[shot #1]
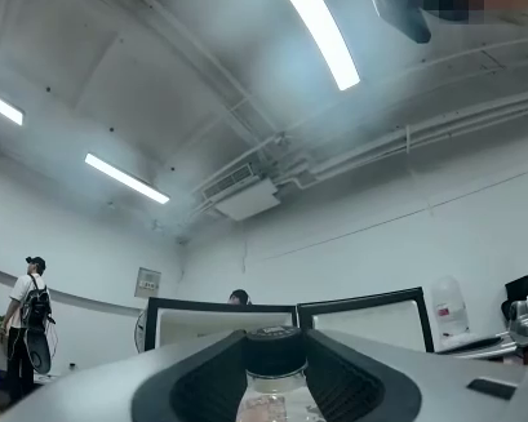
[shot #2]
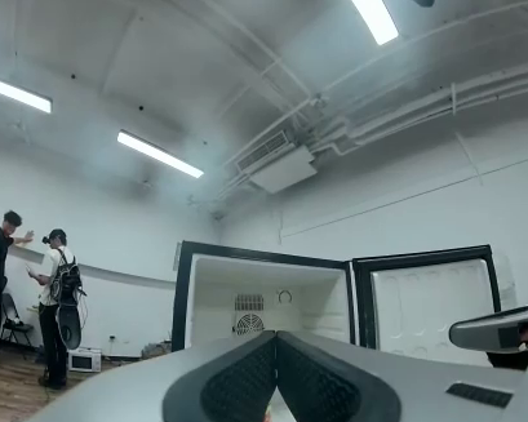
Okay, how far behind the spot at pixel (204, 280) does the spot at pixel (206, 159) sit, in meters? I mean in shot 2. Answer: About 2.89 meters
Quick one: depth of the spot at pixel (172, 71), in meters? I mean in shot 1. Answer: About 1.88 meters
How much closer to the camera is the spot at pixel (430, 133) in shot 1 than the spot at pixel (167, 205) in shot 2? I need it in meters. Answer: 2.11 meters
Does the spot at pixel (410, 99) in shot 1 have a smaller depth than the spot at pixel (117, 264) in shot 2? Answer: Yes
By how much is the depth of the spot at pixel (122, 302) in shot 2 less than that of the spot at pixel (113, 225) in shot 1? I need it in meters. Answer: 0.53 meters
